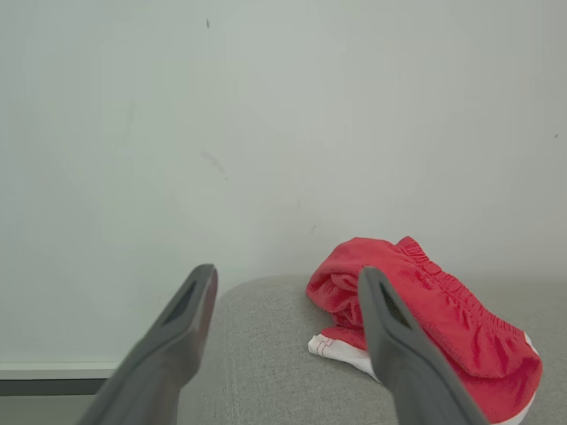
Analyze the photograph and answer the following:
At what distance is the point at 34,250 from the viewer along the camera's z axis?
501mm

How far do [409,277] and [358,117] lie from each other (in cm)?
30.7

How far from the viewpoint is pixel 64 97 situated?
0.442m

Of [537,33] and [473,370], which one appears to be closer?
[473,370]

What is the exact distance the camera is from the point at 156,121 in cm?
47.0

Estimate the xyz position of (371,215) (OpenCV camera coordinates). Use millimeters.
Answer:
(140, 5, 576)

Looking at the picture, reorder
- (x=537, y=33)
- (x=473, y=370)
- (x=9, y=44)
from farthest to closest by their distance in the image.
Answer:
1. (x=537, y=33)
2. (x=9, y=44)
3. (x=473, y=370)

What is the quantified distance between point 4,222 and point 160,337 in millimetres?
527

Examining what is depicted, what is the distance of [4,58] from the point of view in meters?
0.416

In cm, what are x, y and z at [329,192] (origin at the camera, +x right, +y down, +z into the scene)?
(6.9, -3.0, 54.8)

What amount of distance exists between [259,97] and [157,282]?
31.2 cm

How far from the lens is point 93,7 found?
417 millimetres

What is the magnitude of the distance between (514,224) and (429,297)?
1.609 feet

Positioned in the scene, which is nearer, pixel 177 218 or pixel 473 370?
pixel 473 370

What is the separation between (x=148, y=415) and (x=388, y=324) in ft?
0.180

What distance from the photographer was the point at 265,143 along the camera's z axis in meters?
0.505

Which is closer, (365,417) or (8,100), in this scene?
(365,417)

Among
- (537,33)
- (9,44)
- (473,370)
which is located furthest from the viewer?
(537,33)

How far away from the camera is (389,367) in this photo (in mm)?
79

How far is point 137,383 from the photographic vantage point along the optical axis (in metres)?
0.069

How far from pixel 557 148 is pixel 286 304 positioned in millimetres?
537

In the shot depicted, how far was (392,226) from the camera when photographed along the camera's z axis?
0.592m

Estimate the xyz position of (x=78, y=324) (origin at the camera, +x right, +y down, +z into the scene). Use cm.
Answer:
(-32.5, 17.6, 55.8)
